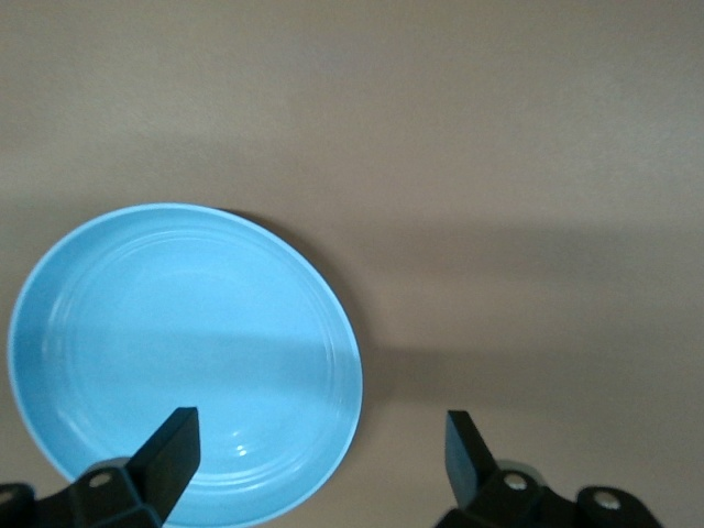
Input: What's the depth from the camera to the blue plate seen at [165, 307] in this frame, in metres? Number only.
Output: 0.250
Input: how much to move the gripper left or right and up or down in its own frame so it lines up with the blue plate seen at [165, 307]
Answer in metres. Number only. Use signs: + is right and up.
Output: -0.100, 0.025
